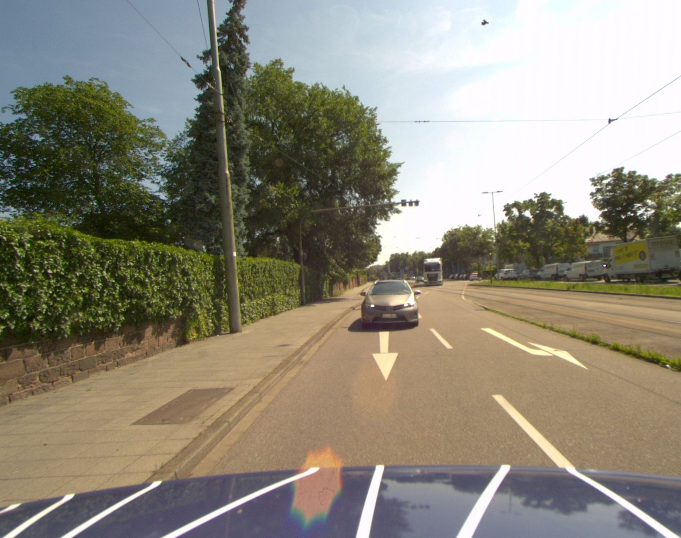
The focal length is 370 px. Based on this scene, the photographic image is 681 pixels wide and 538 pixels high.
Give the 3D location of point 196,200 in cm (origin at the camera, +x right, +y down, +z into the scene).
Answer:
(-566, -271, 1583)

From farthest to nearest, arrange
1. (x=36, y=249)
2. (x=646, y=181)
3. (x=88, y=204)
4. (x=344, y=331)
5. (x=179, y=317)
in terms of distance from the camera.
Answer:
(x=646, y=181)
(x=88, y=204)
(x=344, y=331)
(x=179, y=317)
(x=36, y=249)

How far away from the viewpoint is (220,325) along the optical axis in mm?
11088

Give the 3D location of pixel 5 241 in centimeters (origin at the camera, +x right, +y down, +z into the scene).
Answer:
(-402, -32, 503)

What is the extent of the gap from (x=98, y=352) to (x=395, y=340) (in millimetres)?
6264

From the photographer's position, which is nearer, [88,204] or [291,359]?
[291,359]

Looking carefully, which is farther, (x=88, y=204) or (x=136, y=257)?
(x=88, y=204)

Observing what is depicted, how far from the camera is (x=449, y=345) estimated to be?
846cm

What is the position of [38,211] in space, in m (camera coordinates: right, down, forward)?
(-12.08, -2.29, 16.66)

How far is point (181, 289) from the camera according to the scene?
887 cm

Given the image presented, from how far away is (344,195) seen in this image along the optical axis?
96.0 ft

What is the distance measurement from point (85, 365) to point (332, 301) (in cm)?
2060

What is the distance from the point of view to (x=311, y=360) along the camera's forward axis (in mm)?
7933

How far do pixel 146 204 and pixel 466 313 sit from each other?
1643 cm

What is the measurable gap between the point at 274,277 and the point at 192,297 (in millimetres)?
6659

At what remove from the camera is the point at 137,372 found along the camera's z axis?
7.43m

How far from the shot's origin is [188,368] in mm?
7497

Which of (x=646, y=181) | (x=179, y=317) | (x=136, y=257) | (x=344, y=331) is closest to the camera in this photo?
(x=136, y=257)

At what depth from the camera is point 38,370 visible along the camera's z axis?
18.7 feet

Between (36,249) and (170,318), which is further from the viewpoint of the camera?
(170,318)

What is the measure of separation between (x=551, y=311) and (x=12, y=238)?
14.9m

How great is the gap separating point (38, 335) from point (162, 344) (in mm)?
3118

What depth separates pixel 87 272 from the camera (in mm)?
6245
